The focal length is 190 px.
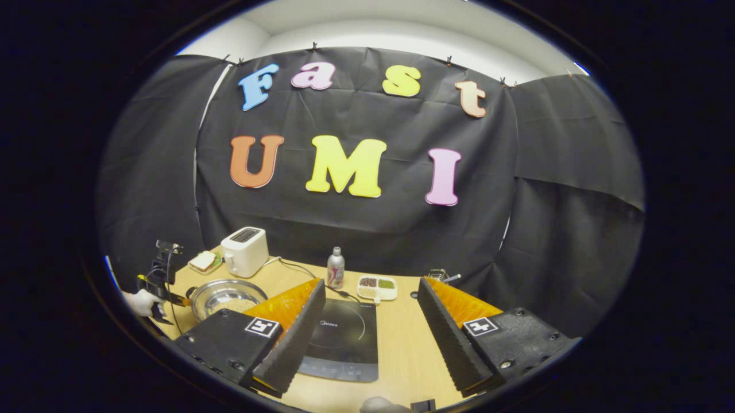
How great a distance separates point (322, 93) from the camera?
2.564 ft

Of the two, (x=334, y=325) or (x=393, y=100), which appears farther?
(x=393, y=100)

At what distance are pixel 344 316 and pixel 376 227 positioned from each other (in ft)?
1.687

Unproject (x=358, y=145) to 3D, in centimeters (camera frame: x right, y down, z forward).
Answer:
(-4.8, -34.9, 83.6)

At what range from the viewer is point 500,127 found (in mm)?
777

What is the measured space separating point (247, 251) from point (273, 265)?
19.9 cm

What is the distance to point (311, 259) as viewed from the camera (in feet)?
2.991

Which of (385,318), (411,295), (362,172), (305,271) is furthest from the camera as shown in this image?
(362,172)

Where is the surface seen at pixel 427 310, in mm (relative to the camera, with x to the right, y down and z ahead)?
(45, 86, 117)

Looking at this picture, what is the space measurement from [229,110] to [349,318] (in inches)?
54.50

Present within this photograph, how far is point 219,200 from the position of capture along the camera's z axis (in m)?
0.840

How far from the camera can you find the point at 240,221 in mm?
868

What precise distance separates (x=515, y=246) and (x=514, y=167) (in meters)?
0.503

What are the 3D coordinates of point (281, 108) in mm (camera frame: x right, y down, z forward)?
(-478, -628, 781)

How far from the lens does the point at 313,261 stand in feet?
2.997

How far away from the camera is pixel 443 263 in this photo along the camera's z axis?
0.911 metres

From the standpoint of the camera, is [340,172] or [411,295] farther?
[340,172]

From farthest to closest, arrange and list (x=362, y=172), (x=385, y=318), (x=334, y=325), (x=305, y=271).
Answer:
1. (x=362, y=172)
2. (x=305, y=271)
3. (x=385, y=318)
4. (x=334, y=325)

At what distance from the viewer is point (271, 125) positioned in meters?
0.793

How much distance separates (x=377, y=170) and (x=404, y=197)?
7.57 inches

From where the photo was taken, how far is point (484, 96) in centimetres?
75.5

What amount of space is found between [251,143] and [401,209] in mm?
897

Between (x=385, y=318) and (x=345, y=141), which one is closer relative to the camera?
(x=385, y=318)
